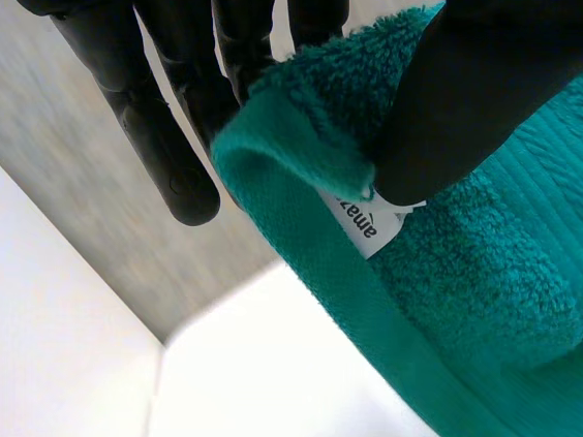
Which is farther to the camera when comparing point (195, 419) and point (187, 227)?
point (187, 227)

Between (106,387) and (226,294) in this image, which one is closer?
(106,387)

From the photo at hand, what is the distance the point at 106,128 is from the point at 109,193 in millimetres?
106

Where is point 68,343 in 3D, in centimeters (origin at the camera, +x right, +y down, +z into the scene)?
(-28.7, 16.1, 52.7)

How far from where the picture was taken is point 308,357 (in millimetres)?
526

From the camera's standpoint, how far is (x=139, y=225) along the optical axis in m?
0.703

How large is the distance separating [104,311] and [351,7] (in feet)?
2.109

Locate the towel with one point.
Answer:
(489,306)

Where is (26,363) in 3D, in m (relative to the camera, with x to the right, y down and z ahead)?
(-0.289, 0.158, 0.448)

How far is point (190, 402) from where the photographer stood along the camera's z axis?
0.558 meters

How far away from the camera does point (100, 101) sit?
63.5 cm

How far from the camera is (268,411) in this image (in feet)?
1.557

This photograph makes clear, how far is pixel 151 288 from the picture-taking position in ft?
2.423

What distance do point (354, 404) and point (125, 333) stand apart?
401 mm

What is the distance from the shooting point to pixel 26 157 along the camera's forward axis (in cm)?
63.7

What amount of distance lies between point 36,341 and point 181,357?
0.795 ft

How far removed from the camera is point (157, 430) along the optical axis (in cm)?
54.0
